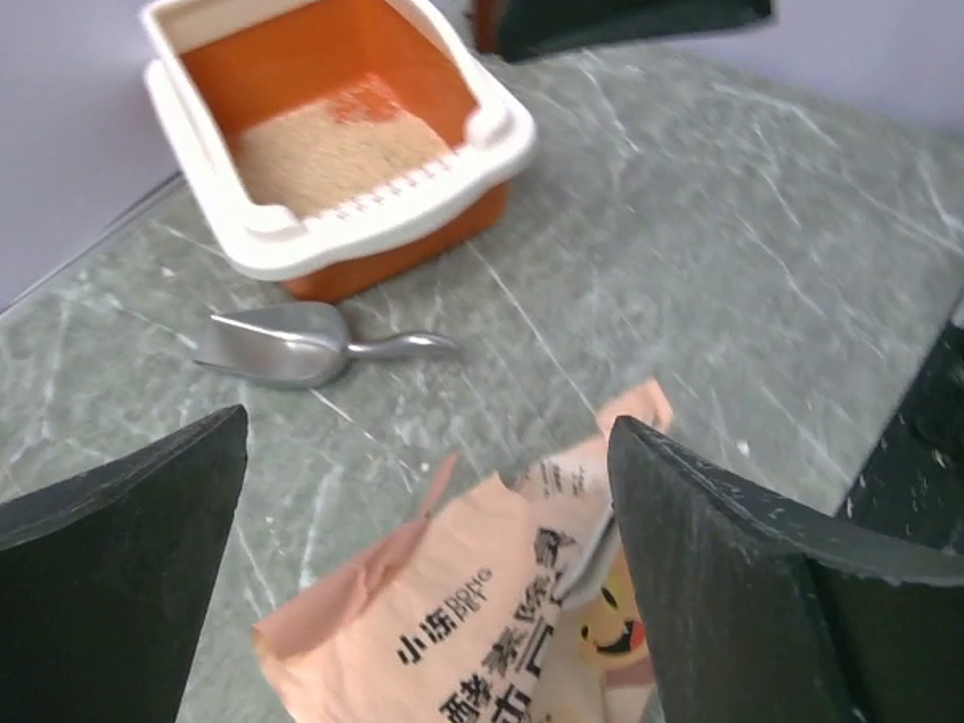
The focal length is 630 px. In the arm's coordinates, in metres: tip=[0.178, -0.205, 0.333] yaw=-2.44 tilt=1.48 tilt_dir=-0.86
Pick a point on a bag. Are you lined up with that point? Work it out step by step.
Bag: pixel (431, 631)
Spot straight below the gripper: (483, 606)
Error right in the picture: about -0.025 m
Error up in the picture: about -0.013 m
Picture right, in the arm's axes = (cos(yaw), sin(yaw)) = (cos(-2.44), sin(-2.44)) = (-0.764, -0.645)
Picture up, in the arm's axes = (-sin(yaw), cos(yaw)) = (0.645, -0.764)
Move = error right * picture right + error up * picture up = -0.025 * (-0.764, -0.645) + (-0.013) * (0.645, -0.764) = (0.011, 0.026) m
New position = tip + move = (0.178, -0.205) + (0.011, 0.026) = (0.189, -0.179) m
Length of the move = sqrt(0.011^2 + 0.026^2) = 0.028 m
Lined up (within 0.02 m)? 0.028 >= 0.02, so no
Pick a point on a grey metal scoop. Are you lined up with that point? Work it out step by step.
Grey metal scoop: pixel (289, 344)
Spot straight below the gripper: (483, 606)
Error right in the picture: about -0.182 m
Error up in the picture: about 0.253 m
Picture right, in the arm's axes = (cos(yaw), sin(yaw)) = (cos(-2.44), sin(-2.44)) = (-0.764, -0.645)
Picture up, in the arm's axes = (-sin(yaw), cos(yaw)) = (0.645, -0.764)
Move = error right * picture right + error up * picture up = -0.182 * (-0.764, -0.645) + 0.253 * (0.645, -0.764) = (0.302, -0.076) m
New position = tip + move = (0.178, -0.205) + (0.302, -0.076) = (0.480, -0.281) m
Length of the move = sqrt(0.302^2 + (-0.076)^2) = 0.311 m
Lined up (within 0.02 m)? 0.311 >= 0.02, so no
